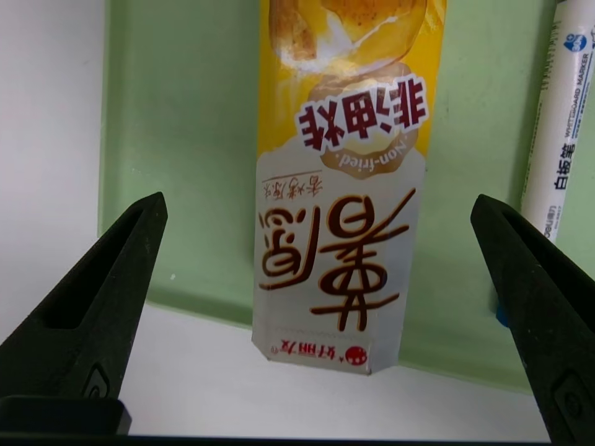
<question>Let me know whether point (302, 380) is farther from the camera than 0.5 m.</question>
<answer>no</answer>
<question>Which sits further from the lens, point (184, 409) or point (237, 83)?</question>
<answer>The farther one is point (184, 409).</answer>
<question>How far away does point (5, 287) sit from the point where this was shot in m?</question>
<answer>Point (5, 287) sits about 0.243 m away.</answer>
